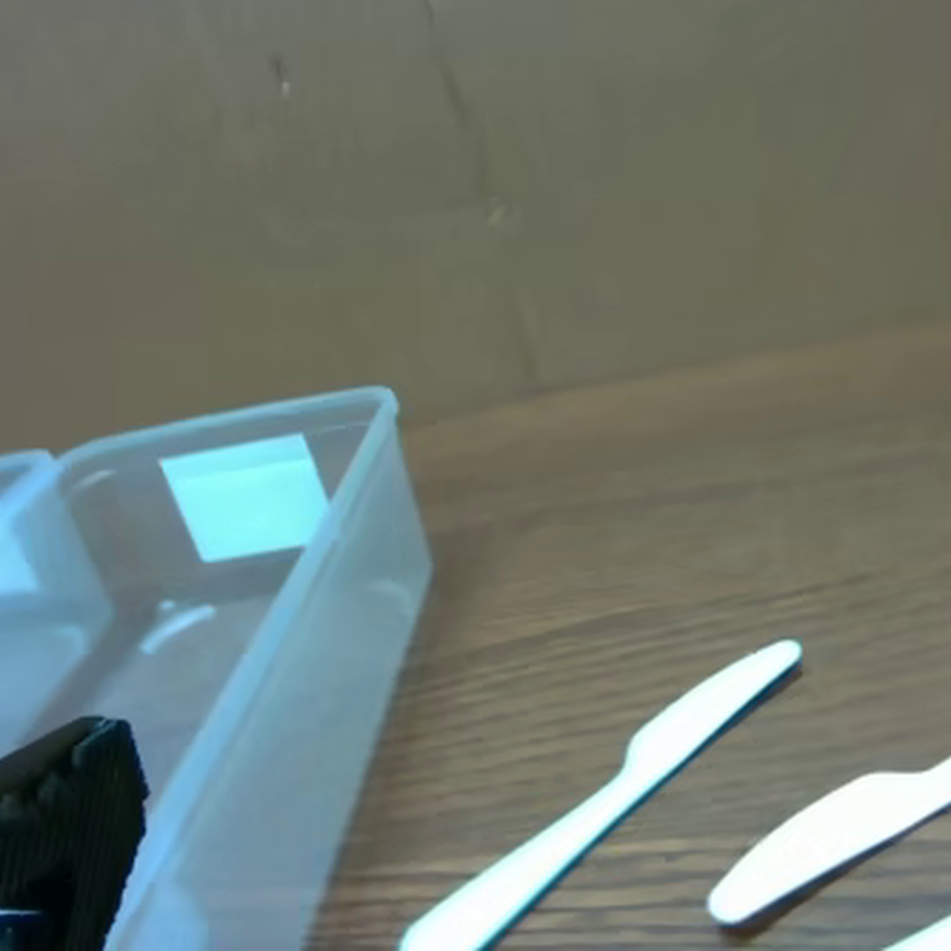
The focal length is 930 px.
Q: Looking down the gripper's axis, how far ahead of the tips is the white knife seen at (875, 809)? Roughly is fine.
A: 14cm.
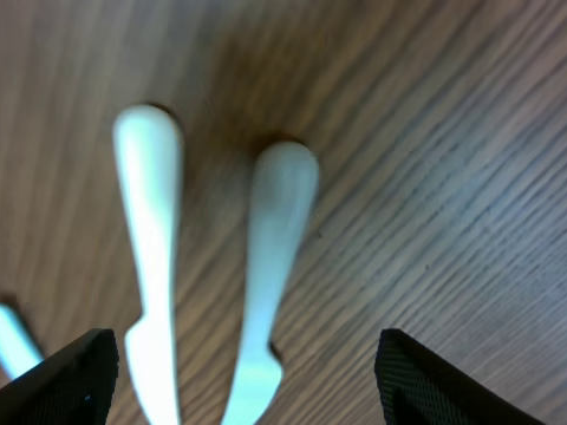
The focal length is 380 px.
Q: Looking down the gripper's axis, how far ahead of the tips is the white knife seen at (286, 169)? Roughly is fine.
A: 6cm.
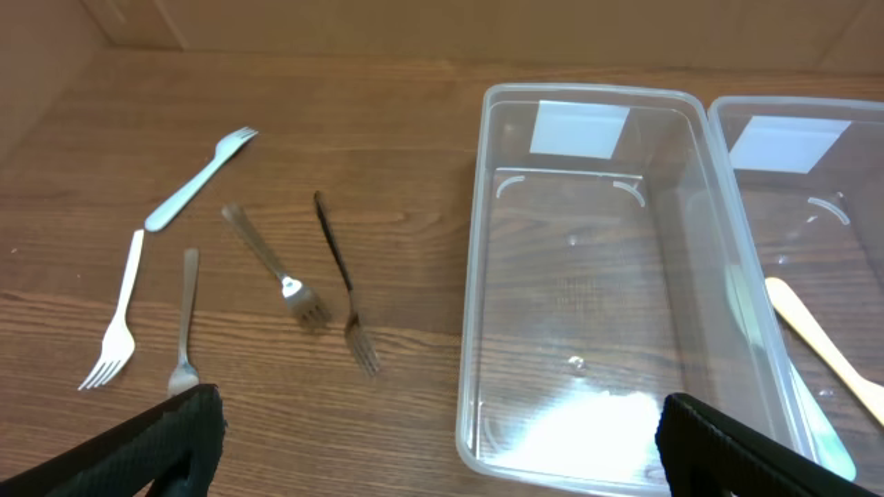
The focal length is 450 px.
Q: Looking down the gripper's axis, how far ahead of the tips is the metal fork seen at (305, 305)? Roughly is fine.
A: 26cm.
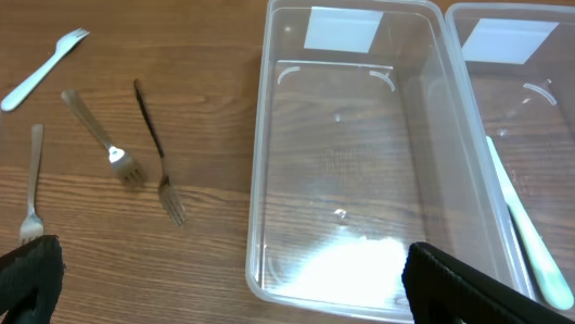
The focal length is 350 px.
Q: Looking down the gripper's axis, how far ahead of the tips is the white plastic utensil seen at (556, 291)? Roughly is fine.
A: 15cm.
